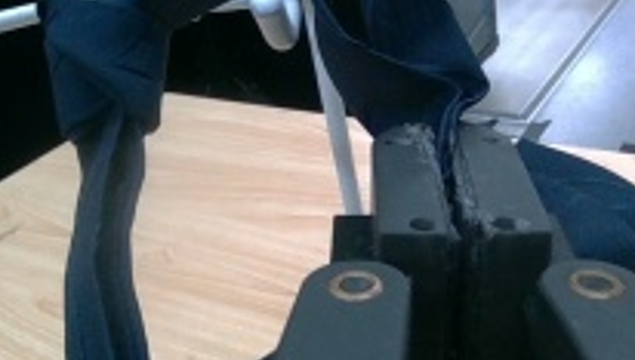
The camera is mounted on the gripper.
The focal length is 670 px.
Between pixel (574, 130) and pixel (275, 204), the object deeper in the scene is pixel (574, 130).
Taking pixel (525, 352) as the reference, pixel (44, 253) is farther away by 0.371 metres.
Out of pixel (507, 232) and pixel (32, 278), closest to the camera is pixel (507, 232).
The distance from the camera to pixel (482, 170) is 0.090 metres.
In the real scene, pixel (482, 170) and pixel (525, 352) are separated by 0.025 metres, point to point.
